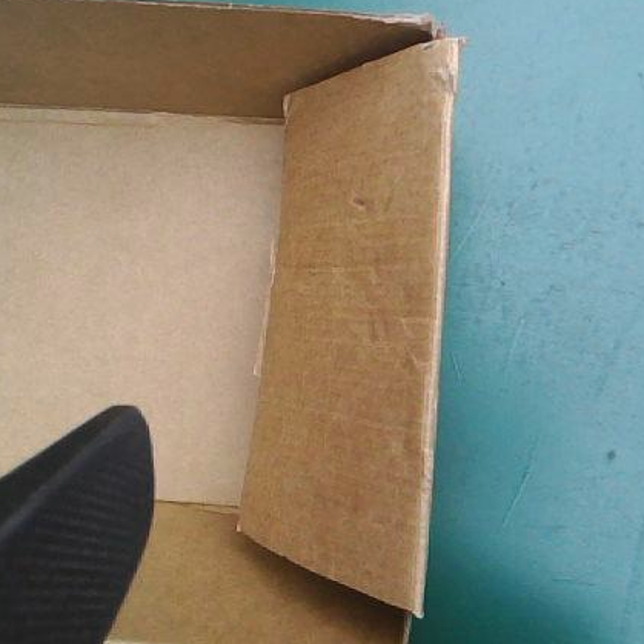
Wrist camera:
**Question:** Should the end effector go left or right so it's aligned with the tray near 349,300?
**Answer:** Hmm, left.

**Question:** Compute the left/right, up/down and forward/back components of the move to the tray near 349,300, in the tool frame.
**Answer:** Shift 21 millimeters left, 36 millimeters down and 147 millimeters forward.

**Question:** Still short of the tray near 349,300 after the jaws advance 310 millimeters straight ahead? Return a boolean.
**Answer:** False

